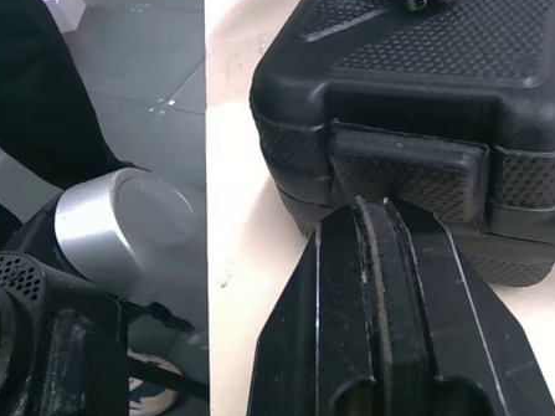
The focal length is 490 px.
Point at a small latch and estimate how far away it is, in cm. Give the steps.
Position in the image: (409, 169)
Endpoints: (332, 165), (485, 188)
Size in pixels = √((485 - 332)² + (188 - 165)²) = 155 px
Physical size ≈ 3.1 cm
Depth = focal length · physical size / size in pixels = 490 · 3.1 / 155 = 9.8 cm
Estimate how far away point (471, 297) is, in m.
0.065
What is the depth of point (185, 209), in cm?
36.8
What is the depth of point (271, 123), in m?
0.105
